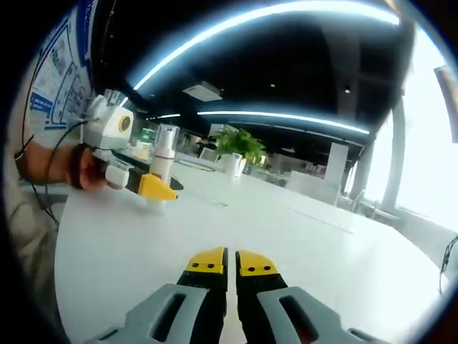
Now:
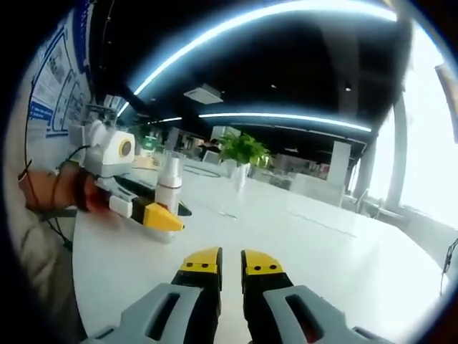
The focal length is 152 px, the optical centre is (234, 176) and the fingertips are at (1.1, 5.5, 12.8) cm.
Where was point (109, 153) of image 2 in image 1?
[109, 125]
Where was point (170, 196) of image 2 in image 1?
[164, 167]
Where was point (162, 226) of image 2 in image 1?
[155, 195]
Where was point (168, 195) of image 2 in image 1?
[162, 166]
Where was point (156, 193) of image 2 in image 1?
[151, 166]
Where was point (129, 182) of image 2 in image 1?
[125, 157]
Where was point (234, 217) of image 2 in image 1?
[226, 205]
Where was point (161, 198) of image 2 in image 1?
[155, 169]
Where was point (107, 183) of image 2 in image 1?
[105, 155]
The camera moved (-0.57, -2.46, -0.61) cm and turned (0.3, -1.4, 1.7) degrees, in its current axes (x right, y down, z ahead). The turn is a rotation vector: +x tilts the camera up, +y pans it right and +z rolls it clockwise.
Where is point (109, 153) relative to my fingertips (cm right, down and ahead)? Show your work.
Match in image 1: (109, 125)
Lens distortion: too large to triangulate
Estimated depth ≈ 14.7 cm
Right of the camera ≈ -16.6 cm
Down from the camera ≈ -3.2 cm
Offset = (right, down, depth) - fingertips = (-16.6, -3.2, 14.7) - (1.1, 5.5, 12.8) = (-17.7, -8.7, 1.9) cm
Between the fingers? no
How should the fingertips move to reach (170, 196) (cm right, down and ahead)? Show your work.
Match in image 1: (164, 167)
Lens distortion: too large to triangulate
Estimated depth ≈ 17.0 cm
Right of the camera ≈ -7.7 cm
Down from the camera ≈ 2.4 cm
Offset = (right, down, depth) - fingertips = (-7.7, 2.4, 17.0) - (1.1, 5.5, 12.8) = (-8.8, -3.1, 4.2) cm
Between the fingers? no
